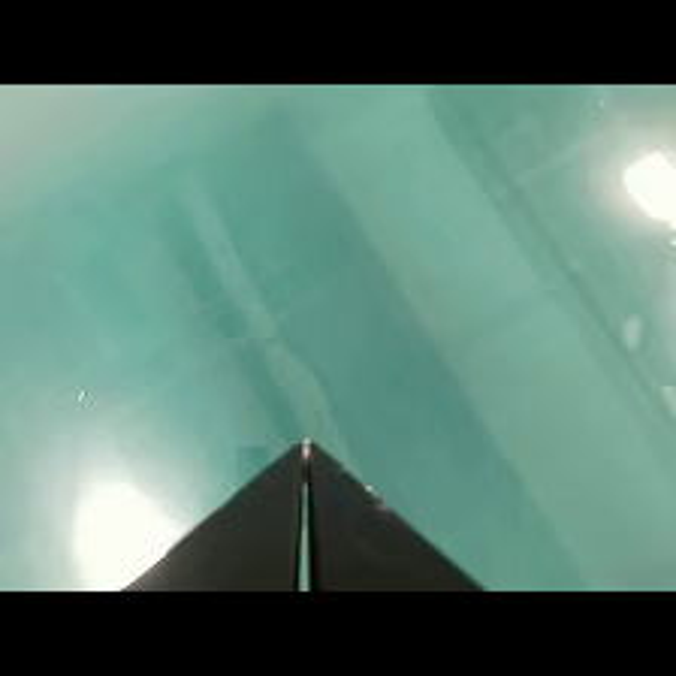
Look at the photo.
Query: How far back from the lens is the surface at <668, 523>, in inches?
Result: approximately 18.5 inches
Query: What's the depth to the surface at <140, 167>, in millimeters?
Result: approximately 512 millimeters
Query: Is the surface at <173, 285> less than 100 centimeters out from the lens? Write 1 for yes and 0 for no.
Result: 1
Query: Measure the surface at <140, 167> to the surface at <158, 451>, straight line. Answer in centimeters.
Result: approximately 20.0 centimeters
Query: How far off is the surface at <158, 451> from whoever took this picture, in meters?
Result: approximately 0.471 meters
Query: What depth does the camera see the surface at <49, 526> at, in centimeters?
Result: approximately 46.0 centimeters
